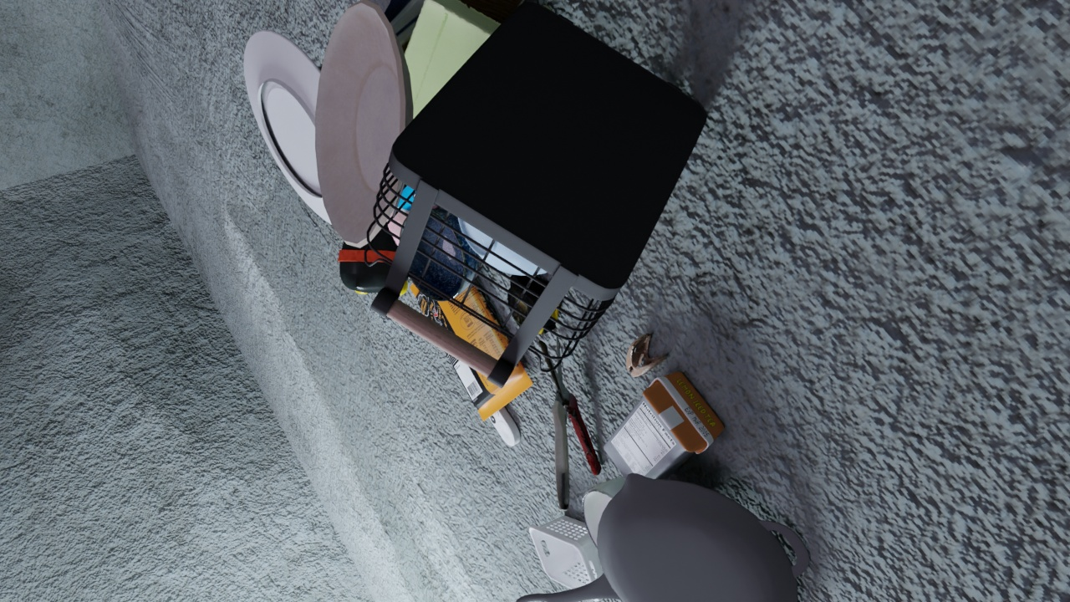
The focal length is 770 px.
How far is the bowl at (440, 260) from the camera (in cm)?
93.6
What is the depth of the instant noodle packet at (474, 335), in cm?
102.5
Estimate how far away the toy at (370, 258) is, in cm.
113.8
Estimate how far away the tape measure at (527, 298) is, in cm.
85.2
